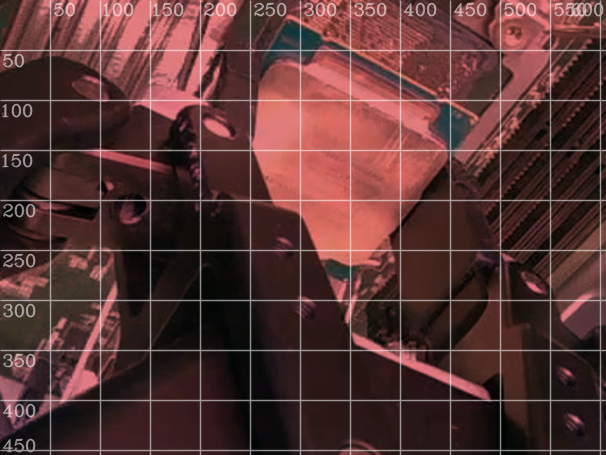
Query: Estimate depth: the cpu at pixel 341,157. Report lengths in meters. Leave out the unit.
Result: 0.142
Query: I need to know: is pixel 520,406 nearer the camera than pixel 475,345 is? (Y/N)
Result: Y.
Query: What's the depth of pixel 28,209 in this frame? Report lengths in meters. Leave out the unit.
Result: 0.096
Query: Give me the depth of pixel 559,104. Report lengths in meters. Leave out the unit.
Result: 0.171
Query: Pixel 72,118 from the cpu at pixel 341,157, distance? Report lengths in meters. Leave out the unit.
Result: 0.062
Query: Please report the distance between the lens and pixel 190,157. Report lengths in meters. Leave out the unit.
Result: 0.102
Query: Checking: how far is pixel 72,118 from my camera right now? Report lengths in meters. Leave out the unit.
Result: 0.095
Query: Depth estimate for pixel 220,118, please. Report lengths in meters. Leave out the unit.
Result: 0.113
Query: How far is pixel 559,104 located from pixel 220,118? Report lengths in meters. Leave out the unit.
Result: 0.097
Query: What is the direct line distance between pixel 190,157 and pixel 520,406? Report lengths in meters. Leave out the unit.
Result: 0.056
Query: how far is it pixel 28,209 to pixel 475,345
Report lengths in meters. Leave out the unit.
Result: 0.070
